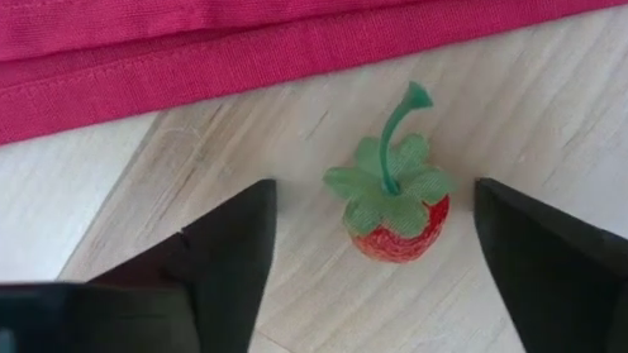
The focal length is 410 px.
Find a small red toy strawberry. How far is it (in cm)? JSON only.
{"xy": [393, 187], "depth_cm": 9.2}
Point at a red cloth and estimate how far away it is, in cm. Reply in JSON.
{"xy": [131, 5], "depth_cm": 9.4}
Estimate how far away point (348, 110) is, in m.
0.104
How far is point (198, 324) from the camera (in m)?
0.062
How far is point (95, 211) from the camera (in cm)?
10.9
